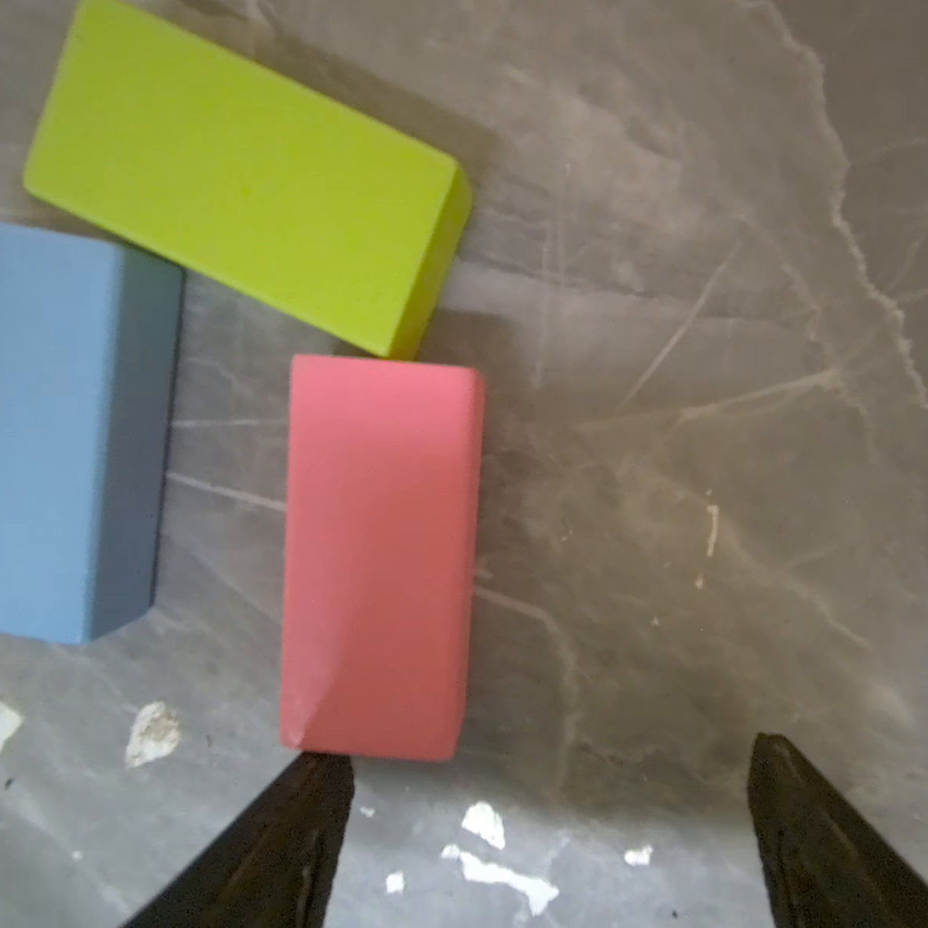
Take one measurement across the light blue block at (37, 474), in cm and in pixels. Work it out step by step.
Real size ≈ 5.9 cm
Opposite edges: (21, 636), (63, 234)
Apparent size = √((63 − 21)² + (636 − 234)²) = 404 px
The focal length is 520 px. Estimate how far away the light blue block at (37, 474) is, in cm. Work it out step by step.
Distance from the camera = focal length × real size ÷ apparent size = 520 × 5.9 ÷ 404 = 7.6 cm
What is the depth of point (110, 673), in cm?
9.7
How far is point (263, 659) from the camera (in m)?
0.10
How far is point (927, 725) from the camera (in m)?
0.10
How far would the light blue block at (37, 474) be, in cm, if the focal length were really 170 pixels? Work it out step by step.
Distance from the camera = focal length × real size ÷ apparent size = 170 × 5.9 ÷ 404 = 2.5 cm
